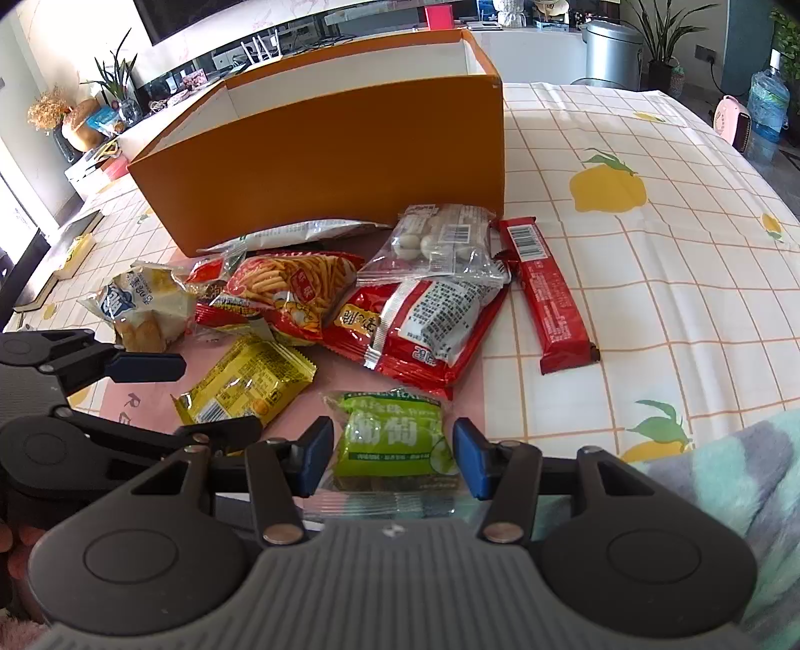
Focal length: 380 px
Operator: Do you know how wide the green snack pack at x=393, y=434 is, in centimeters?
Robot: about 4 centimeters
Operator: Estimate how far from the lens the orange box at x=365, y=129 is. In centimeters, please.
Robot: about 21 centimeters
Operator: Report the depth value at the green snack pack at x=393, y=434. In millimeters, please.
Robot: about 129 millimeters
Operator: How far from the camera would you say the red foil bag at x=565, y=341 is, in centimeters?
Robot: about 19 centimeters
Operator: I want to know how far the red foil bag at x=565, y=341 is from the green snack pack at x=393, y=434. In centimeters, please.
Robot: about 11 centimeters
